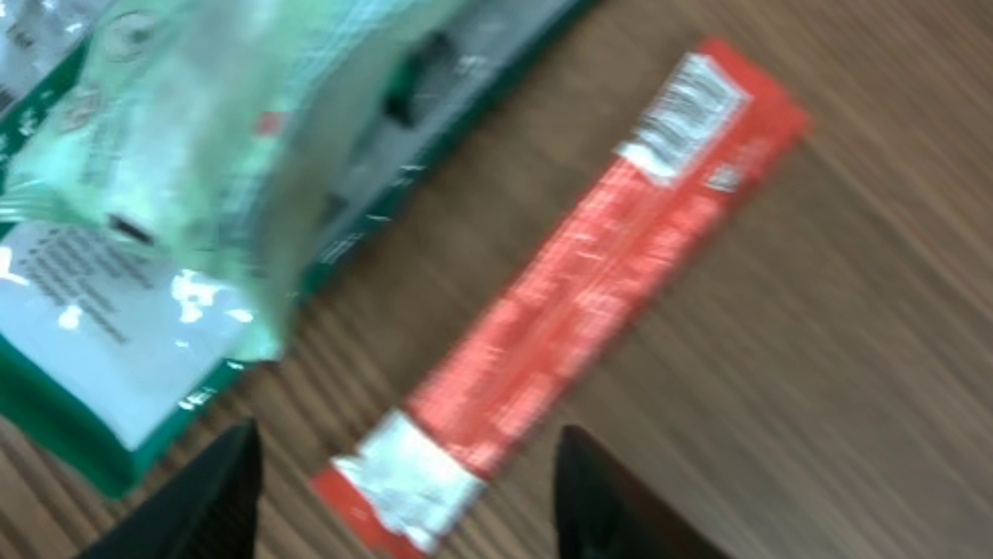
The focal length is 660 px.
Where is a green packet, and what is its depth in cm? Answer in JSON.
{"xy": [171, 116], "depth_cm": 12.5}
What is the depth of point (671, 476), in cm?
16.8
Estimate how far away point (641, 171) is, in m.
0.16
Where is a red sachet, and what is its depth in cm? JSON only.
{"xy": [578, 308], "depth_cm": 16.2}
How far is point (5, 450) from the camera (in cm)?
17.6
